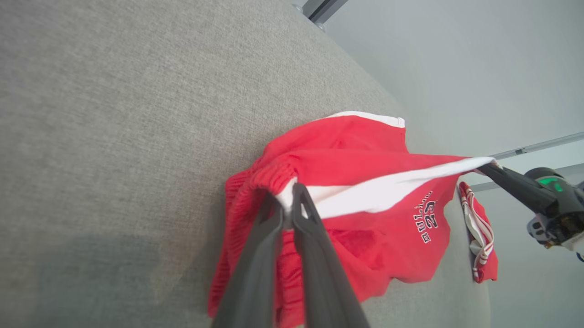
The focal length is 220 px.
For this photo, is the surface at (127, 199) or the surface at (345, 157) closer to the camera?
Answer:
the surface at (127, 199)
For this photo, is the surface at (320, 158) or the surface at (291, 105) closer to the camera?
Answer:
the surface at (320, 158)
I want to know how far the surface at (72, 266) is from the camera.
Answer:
approx. 85mm
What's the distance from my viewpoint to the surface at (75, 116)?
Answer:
approx. 97mm
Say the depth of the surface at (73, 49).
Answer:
approx. 103mm
